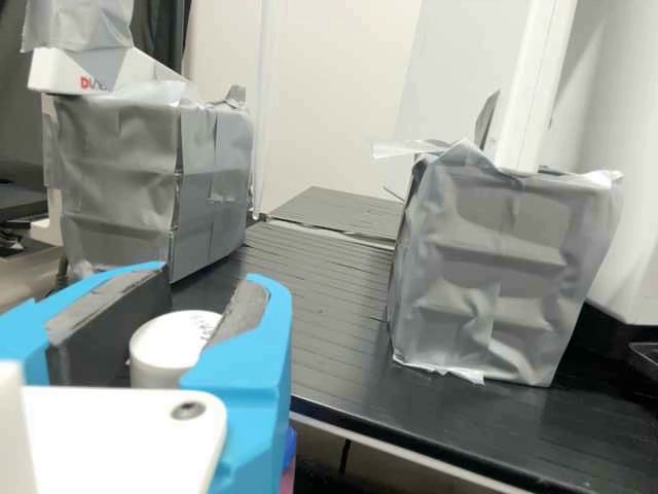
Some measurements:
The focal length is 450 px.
1. Depth estimate for pixel [306, 351], please. Reply in plain English.
Close to 24.7 cm.
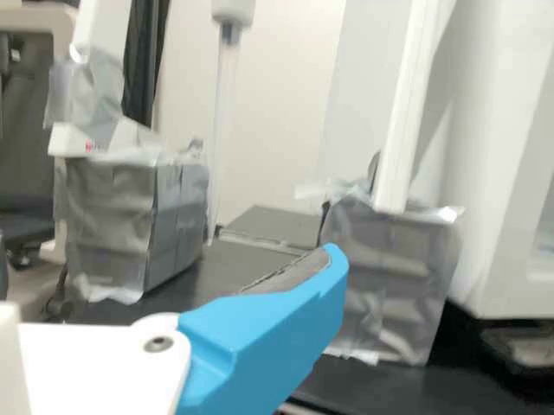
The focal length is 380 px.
2. Depth estimate for pixel [177, 245], please. Reply in plain English.
Close to 36.1 cm.
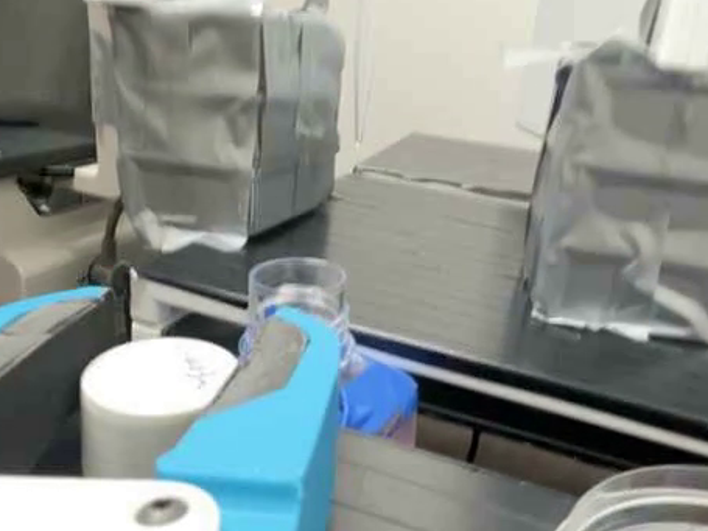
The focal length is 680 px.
3. Depth estimate for pixel [410, 215], please. Reply in plain English.
Close to 44.2 cm.
